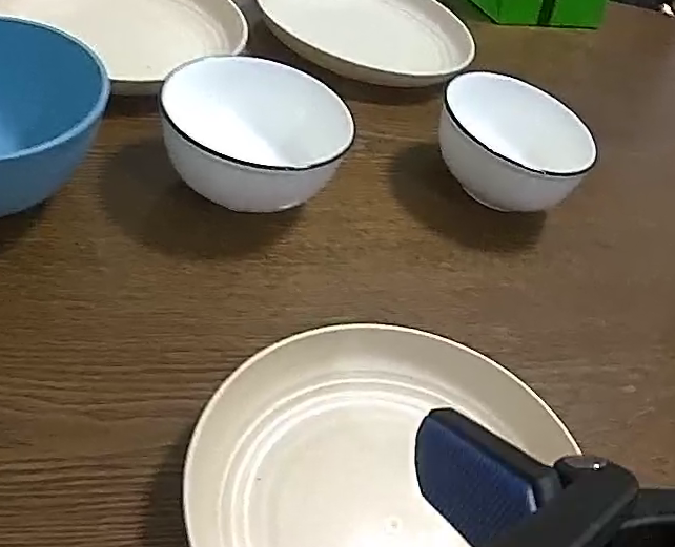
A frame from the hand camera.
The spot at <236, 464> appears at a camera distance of 13.2 inches.
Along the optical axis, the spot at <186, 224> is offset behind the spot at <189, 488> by 5.8 inches.
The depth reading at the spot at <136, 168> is 18.9 inches.
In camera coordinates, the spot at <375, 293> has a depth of 18.1 inches.
